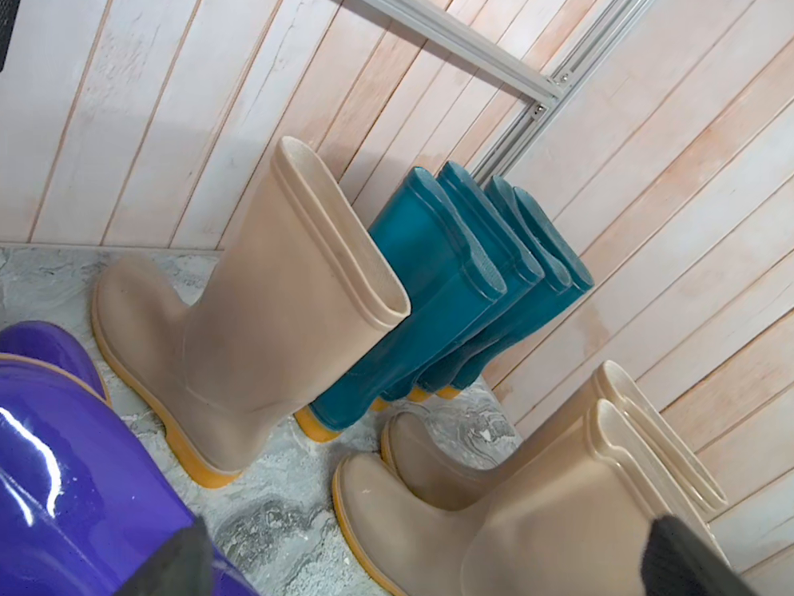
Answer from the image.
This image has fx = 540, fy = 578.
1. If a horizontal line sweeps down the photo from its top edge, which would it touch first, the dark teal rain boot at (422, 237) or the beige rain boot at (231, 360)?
The dark teal rain boot.
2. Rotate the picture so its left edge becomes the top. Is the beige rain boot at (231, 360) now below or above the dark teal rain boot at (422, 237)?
Above.
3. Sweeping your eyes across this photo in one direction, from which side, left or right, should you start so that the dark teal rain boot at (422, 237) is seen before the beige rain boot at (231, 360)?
Right.
